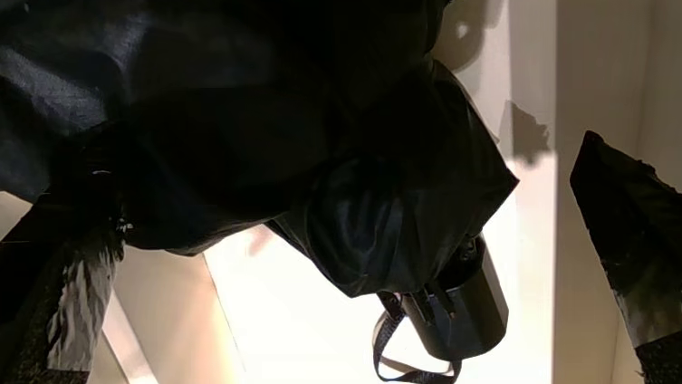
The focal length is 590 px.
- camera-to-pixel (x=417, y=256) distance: 18.7cm
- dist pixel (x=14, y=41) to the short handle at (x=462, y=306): 17.1cm
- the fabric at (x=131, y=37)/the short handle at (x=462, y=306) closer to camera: The fabric
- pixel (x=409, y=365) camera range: 29.4cm
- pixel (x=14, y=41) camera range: 10.8cm
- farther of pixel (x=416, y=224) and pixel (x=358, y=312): Pixel (x=358, y=312)
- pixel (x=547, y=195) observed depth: 23.7cm
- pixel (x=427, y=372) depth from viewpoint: 29.5cm
